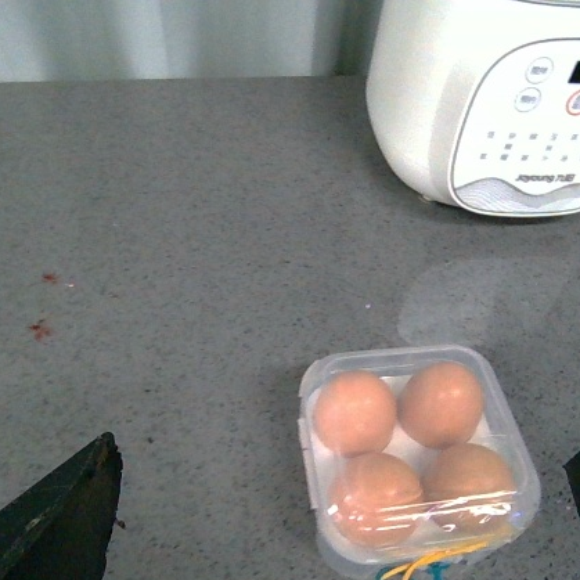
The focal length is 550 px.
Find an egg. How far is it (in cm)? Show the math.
Position in the image: (442, 399)
Edges: (422, 443), (462, 364)
Apparent span = √((462 - 422)² + (443 - 364)²) = 89 px
Real span ≈ 4.4 cm
Distance = focal length × real span / apparent span = 550 × 4.4 / 89 = 27.2 cm
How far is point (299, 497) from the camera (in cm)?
28.9
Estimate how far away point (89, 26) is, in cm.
52.6
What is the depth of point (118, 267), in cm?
39.3
